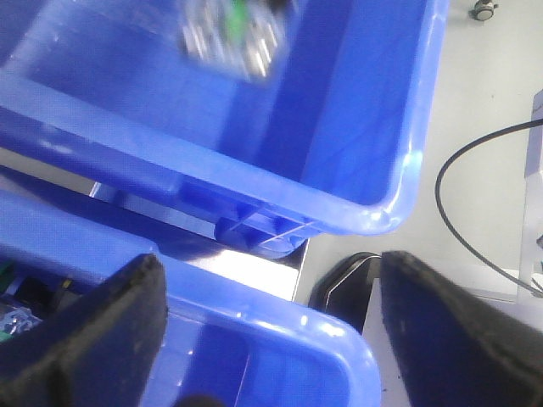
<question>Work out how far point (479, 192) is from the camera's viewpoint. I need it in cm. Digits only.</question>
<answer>127.2</answer>
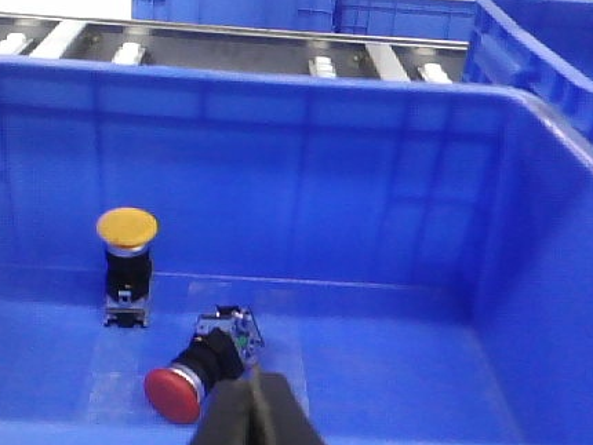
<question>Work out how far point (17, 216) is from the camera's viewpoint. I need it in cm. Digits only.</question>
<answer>45.7</answer>
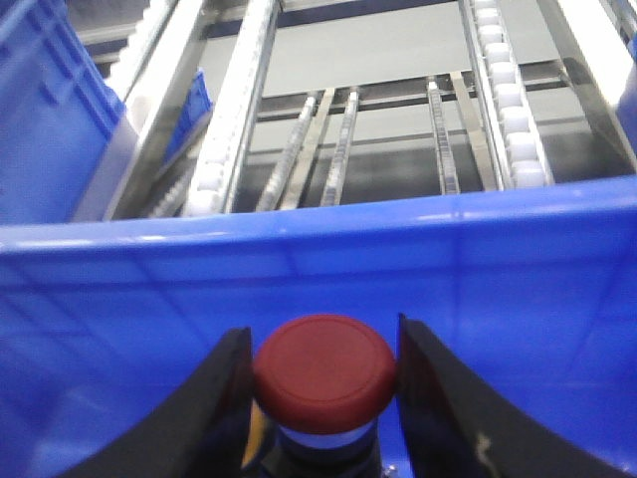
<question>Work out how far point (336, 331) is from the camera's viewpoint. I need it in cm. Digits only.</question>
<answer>12.3</answer>
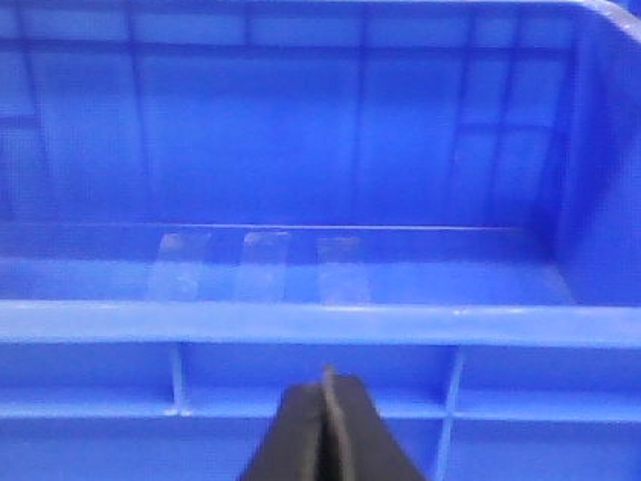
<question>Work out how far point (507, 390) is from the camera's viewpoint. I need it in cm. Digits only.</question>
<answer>18.2</answer>
